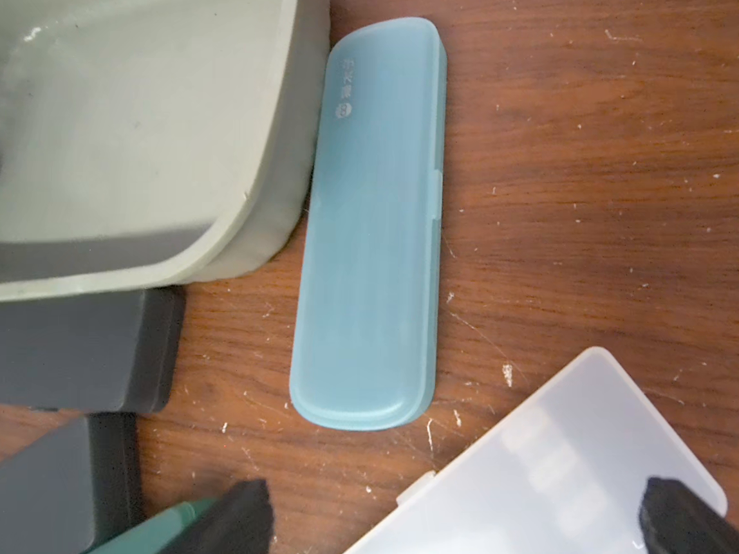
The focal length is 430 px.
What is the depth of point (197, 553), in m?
0.074
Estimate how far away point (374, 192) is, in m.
0.231
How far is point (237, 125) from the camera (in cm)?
29.0
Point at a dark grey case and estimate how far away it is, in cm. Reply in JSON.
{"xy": [55, 498], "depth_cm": 24.7}
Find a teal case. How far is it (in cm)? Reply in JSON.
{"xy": [364, 327], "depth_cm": 21.4}
